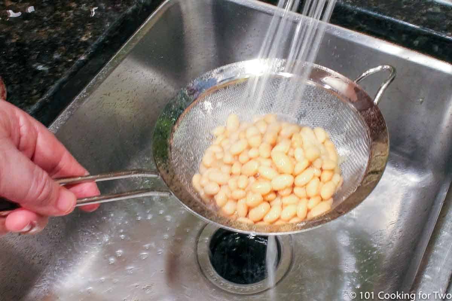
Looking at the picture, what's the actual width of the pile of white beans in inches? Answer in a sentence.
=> The physical width of the pile of white beans comes out to 5.5 inches.
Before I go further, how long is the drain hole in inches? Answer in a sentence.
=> The true length of the drain hole, not its pixel size, is 2.9 inches.
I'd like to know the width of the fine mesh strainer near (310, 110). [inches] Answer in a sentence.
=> The width of the fine mesh strainer near (310, 110) is 6.9 inches.
